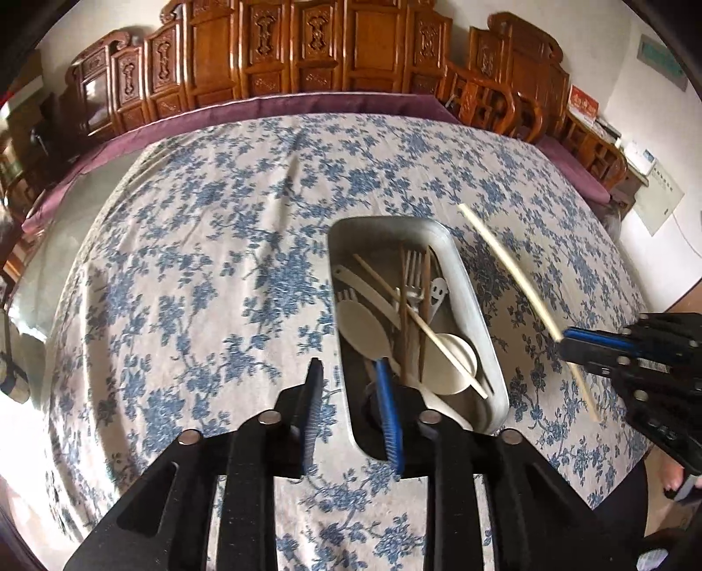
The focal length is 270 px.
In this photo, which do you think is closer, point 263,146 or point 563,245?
point 563,245

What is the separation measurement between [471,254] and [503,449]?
29.1 cm

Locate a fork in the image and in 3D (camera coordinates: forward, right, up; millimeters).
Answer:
(410, 272), at (278, 63, 27)

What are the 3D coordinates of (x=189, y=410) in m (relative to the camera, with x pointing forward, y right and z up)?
(0.198, -0.146, -0.101)

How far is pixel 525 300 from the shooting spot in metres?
0.285

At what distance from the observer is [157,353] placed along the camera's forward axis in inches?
8.65

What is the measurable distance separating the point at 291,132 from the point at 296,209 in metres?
0.244

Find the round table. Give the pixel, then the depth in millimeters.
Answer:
(198,264), 278 millimeters

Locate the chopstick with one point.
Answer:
(509, 268)

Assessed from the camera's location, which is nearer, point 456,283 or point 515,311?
point 456,283

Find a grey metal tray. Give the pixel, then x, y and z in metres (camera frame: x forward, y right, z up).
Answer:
(476, 308), at (0.213, 0.107, -0.008)

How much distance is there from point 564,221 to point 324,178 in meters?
0.459

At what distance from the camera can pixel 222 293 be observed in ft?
0.856

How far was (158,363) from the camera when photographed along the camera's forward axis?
21.5 cm

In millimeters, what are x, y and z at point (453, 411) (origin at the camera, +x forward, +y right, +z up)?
(181, 78, -85)

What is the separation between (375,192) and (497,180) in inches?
10.33

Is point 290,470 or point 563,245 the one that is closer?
point 290,470

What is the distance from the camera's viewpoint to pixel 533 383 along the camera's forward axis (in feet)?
0.759

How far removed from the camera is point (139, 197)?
0.341 m

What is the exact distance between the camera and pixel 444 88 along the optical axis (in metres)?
0.892

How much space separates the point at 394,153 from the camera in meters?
0.424
